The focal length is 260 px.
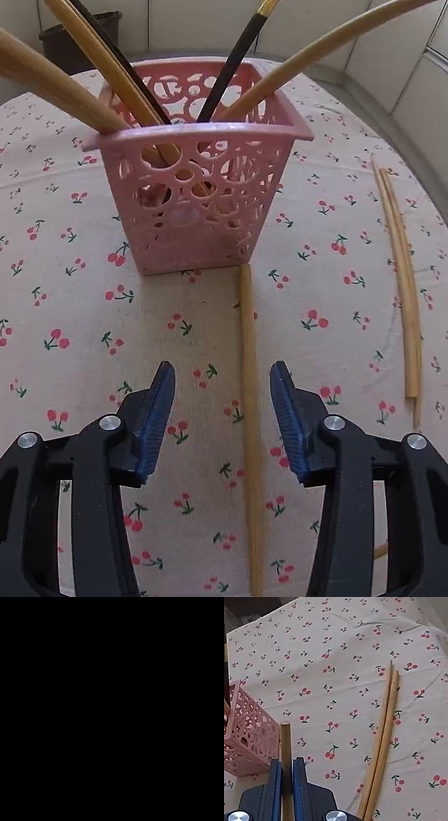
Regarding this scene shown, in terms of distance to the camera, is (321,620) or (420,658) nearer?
(420,658)

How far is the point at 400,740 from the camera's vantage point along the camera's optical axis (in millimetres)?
279

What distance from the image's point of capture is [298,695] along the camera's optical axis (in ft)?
1.209

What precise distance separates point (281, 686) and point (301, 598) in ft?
0.772

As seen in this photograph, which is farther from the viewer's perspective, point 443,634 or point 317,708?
point 443,634

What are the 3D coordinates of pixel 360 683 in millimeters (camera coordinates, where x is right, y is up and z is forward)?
(33, 33, 341)

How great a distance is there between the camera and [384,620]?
382 millimetres

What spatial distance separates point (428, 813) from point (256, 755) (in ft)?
0.631

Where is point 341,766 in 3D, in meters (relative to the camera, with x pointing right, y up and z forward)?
(0.008, -0.064, 0.287)

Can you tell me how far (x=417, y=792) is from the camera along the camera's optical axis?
0.793 ft

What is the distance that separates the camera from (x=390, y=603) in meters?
0.455

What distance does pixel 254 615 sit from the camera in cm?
96.3

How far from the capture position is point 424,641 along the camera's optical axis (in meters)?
0.346

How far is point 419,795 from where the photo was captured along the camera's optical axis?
239mm

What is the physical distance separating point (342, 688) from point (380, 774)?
0.134 m

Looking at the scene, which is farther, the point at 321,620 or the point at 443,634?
the point at 321,620

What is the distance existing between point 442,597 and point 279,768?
845 millimetres

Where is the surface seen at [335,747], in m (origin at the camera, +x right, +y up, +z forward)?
(-0.001, -0.044, 0.304)

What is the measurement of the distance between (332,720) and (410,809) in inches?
5.84

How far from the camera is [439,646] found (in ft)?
1.098

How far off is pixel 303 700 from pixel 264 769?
0.109 meters

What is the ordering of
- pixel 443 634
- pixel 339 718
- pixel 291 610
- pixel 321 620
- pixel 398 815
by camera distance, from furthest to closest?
pixel 291 610 > pixel 321 620 > pixel 443 634 > pixel 339 718 > pixel 398 815

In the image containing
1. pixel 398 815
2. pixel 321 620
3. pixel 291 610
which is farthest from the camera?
pixel 291 610
